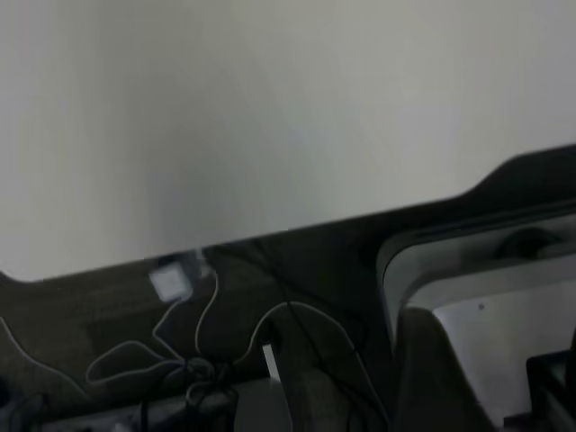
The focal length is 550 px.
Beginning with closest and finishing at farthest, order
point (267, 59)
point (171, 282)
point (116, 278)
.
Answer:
1. point (267, 59)
2. point (171, 282)
3. point (116, 278)

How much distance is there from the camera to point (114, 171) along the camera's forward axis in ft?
1.545

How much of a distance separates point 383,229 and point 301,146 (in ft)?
3.343

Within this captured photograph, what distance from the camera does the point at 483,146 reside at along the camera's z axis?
0.465 metres

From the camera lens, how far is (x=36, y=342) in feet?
5.051

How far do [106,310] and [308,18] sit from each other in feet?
4.139

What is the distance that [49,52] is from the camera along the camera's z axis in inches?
17.72

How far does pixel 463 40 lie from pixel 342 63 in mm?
98

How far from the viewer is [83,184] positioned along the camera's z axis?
0.474 meters

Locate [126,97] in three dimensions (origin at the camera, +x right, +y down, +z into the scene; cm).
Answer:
(-13.8, -10.3, 45.8)

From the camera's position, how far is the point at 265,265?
1492 mm

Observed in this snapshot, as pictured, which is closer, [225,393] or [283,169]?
[283,169]

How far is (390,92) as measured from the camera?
455 mm

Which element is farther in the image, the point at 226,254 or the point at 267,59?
the point at 226,254

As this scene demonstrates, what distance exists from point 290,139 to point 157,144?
4.39 inches

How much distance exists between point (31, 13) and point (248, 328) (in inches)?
46.91

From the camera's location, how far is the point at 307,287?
4.943 ft

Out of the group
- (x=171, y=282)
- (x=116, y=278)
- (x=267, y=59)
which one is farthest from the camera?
(x=116, y=278)

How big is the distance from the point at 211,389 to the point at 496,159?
1277 mm

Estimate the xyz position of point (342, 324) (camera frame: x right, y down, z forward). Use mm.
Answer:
(134, 284, 1531)

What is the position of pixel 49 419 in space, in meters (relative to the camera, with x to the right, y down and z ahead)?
(-0.699, 0.566, 1.595)

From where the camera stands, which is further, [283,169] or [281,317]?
[281,317]

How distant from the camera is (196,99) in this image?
1.501 feet
